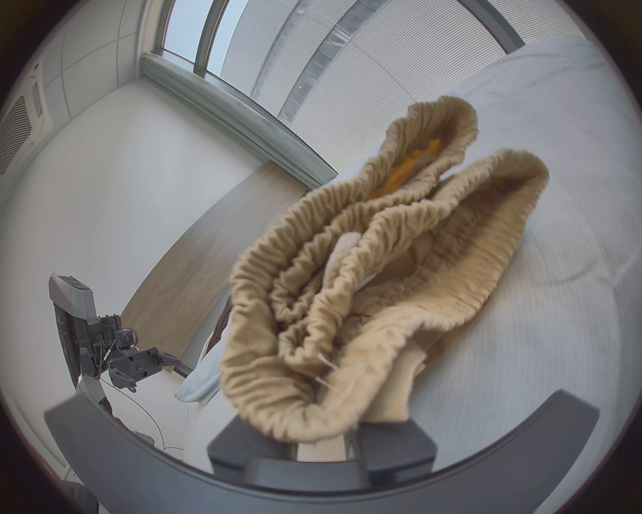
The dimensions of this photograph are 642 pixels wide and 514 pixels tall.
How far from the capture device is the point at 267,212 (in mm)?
1115

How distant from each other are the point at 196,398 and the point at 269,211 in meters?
1.064

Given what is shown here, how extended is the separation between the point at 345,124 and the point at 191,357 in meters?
1.630

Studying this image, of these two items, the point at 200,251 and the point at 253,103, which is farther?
the point at 253,103

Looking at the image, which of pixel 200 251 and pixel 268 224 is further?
pixel 268 224

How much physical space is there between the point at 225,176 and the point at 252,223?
0.454 m

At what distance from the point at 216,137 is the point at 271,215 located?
2.838 feet

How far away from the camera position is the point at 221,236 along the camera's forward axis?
3.049 ft

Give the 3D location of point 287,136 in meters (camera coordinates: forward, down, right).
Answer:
(1.048, -0.844, -0.225)

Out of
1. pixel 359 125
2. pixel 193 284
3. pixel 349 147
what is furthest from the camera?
pixel 349 147

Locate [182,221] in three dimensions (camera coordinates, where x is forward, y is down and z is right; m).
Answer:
(0.878, -0.223, -0.840)

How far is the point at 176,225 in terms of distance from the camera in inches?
33.54

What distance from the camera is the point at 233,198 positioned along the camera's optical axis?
3.371 feet

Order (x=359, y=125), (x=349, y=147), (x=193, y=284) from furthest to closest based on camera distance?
1. (x=349, y=147)
2. (x=359, y=125)
3. (x=193, y=284)

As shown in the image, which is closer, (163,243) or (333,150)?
(163,243)

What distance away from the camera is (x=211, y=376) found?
0.976ft

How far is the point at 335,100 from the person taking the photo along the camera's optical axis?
844 mm

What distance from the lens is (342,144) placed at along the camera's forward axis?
1058 mm

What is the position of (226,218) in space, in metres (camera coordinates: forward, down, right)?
(0.972, -0.242, -0.573)

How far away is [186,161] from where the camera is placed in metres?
0.947

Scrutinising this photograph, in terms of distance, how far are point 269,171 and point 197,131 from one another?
0.730 m

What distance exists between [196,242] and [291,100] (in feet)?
3.721

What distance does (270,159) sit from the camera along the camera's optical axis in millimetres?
1214
